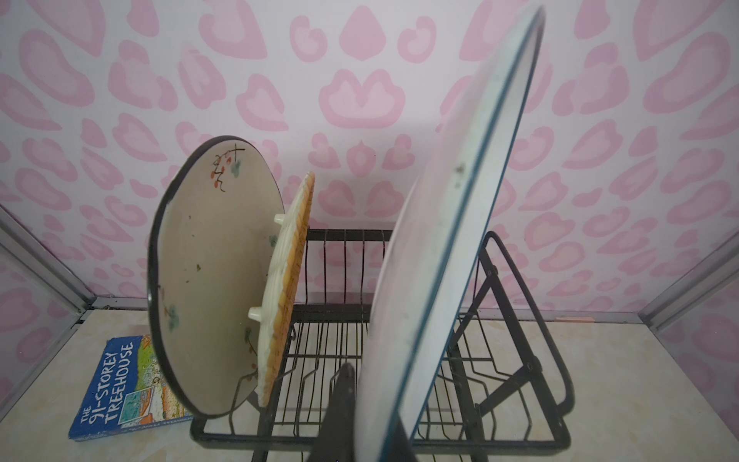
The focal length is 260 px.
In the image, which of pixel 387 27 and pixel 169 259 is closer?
pixel 169 259

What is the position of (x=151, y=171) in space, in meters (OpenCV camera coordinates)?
(-0.303, -0.081, 0.377)

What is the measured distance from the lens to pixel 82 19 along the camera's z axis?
270mm

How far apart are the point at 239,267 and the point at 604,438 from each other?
0.554 metres

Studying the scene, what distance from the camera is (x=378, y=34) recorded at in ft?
0.891

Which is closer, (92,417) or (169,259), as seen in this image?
(169,259)

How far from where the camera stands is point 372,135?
33.7 cm

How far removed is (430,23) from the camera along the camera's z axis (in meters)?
0.265

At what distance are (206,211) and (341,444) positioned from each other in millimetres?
161

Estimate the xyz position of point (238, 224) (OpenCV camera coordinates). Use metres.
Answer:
(-0.101, -0.005, 0.216)

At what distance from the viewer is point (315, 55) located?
28.5 centimetres

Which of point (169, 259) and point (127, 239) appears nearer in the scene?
point (169, 259)

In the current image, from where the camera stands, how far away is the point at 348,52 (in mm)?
283

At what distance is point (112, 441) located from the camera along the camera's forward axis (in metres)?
0.375

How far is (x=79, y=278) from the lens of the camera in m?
0.536

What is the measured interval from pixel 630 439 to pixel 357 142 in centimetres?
56.5

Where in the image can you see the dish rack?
(527, 360)

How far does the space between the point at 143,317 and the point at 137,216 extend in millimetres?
215
